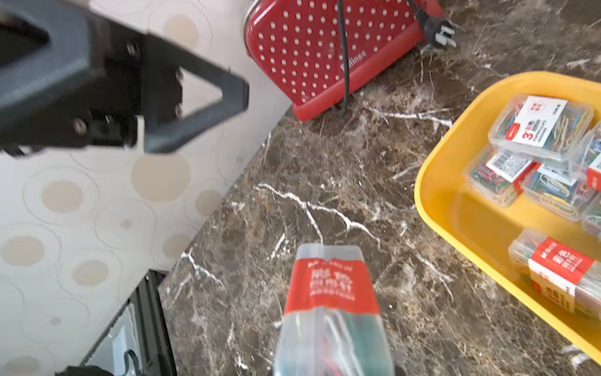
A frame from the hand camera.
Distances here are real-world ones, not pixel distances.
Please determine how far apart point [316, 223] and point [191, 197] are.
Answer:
I get 0.362 metres.
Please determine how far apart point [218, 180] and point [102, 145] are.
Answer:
I get 0.555 metres.
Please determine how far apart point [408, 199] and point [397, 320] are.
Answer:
I get 0.131 metres.
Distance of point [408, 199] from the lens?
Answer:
Roughly 0.397 metres from the viewpoint.
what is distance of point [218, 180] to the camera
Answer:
0.756 metres or so.
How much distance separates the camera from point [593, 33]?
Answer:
0.332 metres or so.
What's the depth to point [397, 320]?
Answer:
0.339 metres from the camera.
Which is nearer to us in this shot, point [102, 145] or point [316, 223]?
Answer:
Point [102, 145] is closest.
